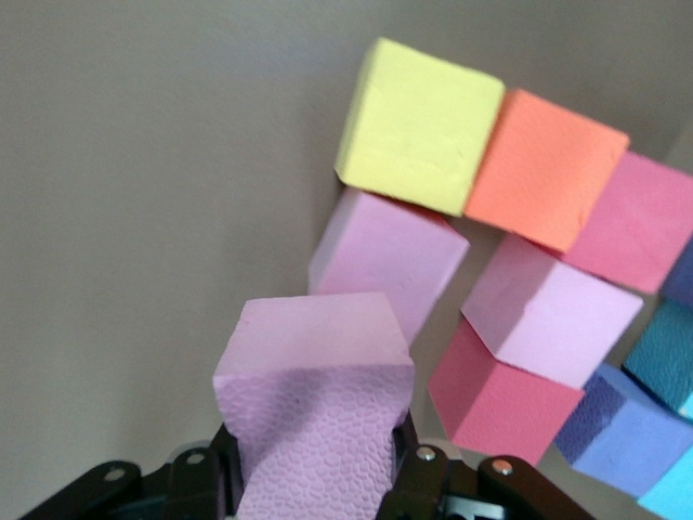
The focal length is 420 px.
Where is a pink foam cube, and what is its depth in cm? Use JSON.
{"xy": [314, 395], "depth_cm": 12.4}
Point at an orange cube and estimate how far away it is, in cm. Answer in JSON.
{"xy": [547, 167], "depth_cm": 19.0}
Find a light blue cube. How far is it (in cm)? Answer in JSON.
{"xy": [670, 351], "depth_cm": 27.2}
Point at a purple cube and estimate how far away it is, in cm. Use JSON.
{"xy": [623, 427], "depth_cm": 24.9}
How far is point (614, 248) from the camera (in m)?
0.209
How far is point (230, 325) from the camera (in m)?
0.276
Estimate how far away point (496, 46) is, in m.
0.230
